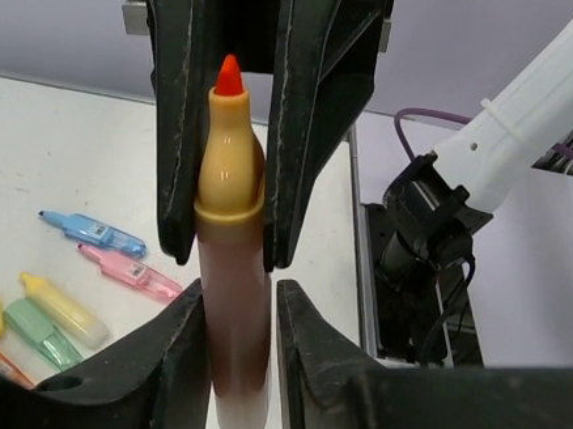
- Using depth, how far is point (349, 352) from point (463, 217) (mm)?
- 391 millimeters
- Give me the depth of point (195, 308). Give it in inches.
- 4.7 inches
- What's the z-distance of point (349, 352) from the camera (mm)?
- 90 millimeters
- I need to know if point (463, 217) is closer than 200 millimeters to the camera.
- no
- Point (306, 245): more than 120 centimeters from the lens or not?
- no
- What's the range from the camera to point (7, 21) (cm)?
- 66.1 centimeters
